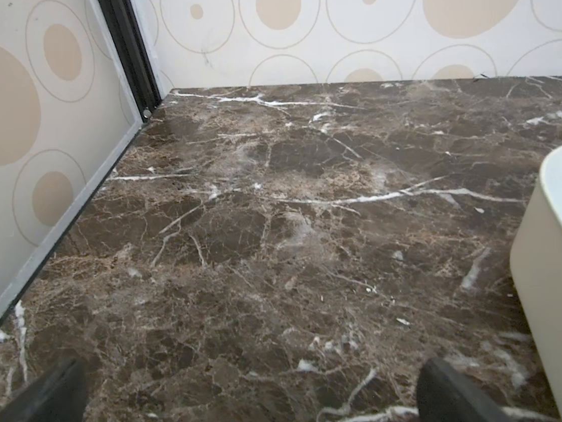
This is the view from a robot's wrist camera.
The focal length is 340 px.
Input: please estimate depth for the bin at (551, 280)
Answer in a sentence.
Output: Seen from the camera, the bin at (551, 280) lies at a depth of 18.5 cm.
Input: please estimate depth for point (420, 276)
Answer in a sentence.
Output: Seen from the camera, point (420, 276) lies at a depth of 25.4 cm.
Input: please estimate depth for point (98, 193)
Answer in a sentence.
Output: Seen from the camera, point (98, 193) lies at a depth of 33.9 cm.
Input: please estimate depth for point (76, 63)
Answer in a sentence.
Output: Seen from the camera, point (76, 63) lies at a depth of 38.6 cm.
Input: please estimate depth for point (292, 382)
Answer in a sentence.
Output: Seen from the camera, point (292, 382) lies at a depth of 21.1 cm.
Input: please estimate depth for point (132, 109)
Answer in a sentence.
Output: Seen from the camera, point (132, 109) lies at a depth of 50.2 cm.
